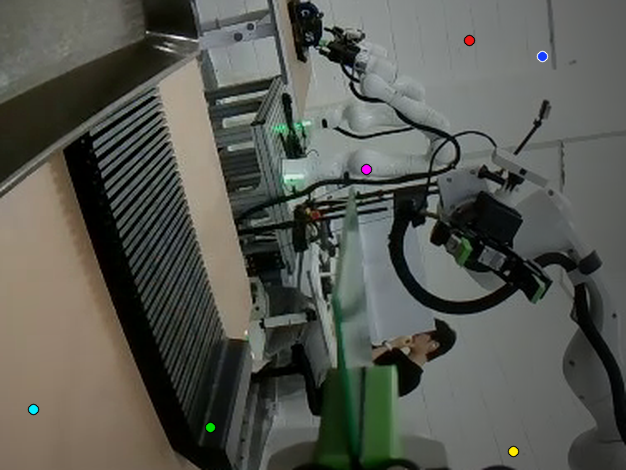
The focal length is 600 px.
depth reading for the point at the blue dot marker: 4.0 m.
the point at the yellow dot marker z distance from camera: 3.5 m.
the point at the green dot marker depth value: 0.5 m.
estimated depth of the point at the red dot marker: 3.9 m.
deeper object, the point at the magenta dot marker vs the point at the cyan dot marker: The point at the magenta dot marker.
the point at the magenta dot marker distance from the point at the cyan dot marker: 2.1 m.
